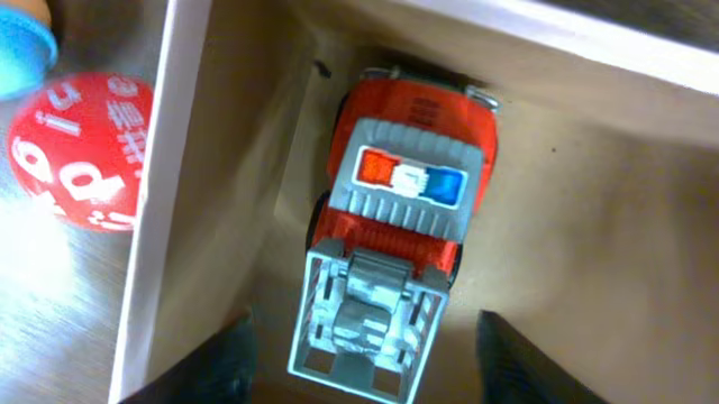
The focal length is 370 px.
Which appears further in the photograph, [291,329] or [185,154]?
[291,329]

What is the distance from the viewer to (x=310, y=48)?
0.157m

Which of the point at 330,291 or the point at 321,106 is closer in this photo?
the point at 330,291

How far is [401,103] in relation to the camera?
121 millimetres

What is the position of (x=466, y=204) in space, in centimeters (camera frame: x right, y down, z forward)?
(3.1, 0.1, 10.1)

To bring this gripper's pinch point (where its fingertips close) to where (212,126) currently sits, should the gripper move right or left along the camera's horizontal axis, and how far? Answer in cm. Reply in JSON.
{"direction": "left", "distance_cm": 3.6}

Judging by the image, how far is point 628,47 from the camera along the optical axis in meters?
0.065

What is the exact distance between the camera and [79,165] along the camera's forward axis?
0.127 meters

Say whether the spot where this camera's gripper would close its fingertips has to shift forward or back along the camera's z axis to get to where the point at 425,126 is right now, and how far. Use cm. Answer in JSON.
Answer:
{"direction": "forward", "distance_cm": 2.3}

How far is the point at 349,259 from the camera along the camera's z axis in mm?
99

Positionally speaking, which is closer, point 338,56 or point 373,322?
point 373,322

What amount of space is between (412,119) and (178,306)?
0.091 m

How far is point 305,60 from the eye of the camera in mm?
154

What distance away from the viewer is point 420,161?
0.101m

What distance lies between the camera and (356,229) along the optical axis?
10.7 cm

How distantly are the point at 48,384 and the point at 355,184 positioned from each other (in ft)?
0.860

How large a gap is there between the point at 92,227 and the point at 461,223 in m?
0.138

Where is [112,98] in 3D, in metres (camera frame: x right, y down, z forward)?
(-0.088, -0.037, 0.130)

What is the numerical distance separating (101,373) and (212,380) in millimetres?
212

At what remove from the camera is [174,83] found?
0.076m

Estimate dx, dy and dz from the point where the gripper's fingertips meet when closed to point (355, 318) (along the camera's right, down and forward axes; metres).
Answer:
(0.000, -0.003, 0.004)

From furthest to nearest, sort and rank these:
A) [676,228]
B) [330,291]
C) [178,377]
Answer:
[676,228] > [330,291] > [178,377]

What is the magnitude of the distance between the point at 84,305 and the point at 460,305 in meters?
0.214

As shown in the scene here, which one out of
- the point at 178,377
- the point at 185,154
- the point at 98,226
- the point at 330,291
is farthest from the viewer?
the point at 98,226

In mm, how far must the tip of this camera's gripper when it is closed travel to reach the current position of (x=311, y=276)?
19

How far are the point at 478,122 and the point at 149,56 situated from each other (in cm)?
15.7

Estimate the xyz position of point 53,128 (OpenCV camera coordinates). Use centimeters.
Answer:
(-10.5, -2.5, 12.5)
